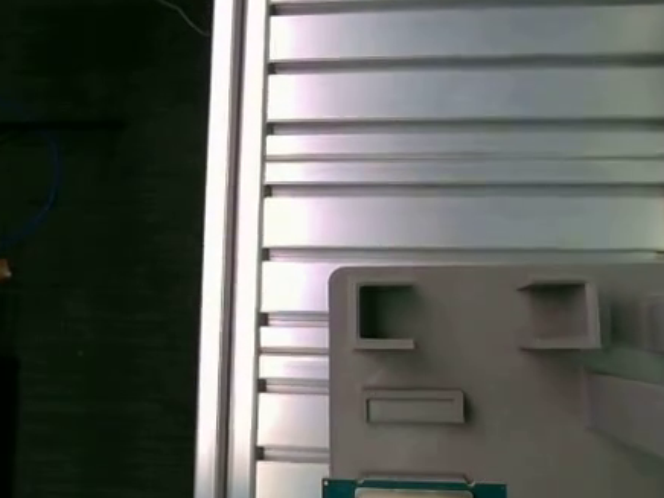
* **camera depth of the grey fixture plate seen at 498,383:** 34.8 cm.
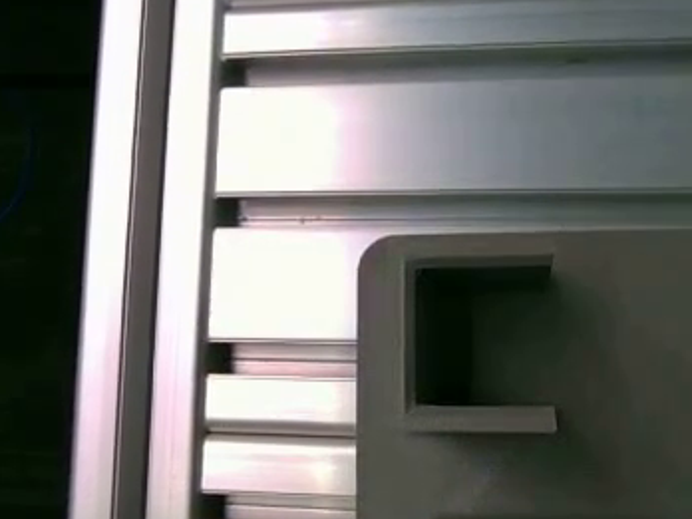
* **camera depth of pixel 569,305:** 18.7 cm.
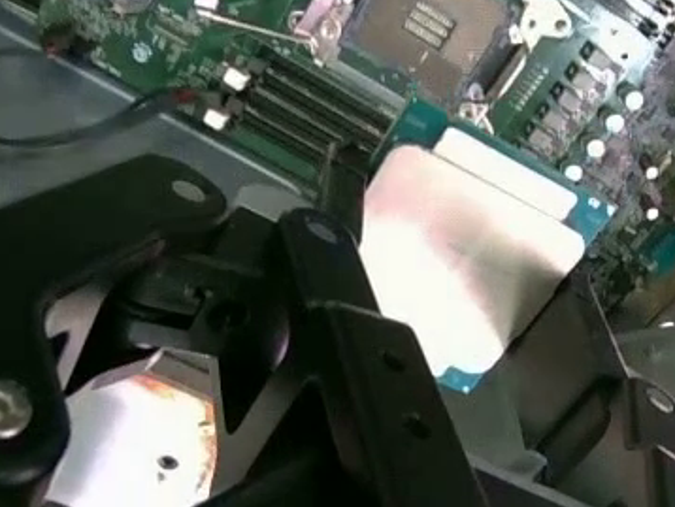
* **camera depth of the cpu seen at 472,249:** 15.1 cm.
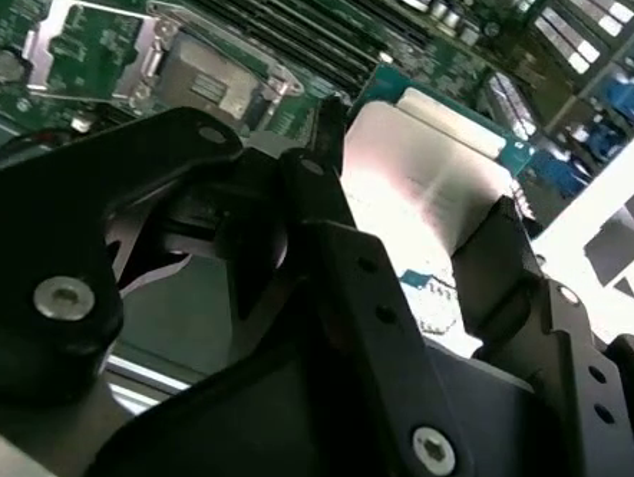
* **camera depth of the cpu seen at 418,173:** 14.9 cm.
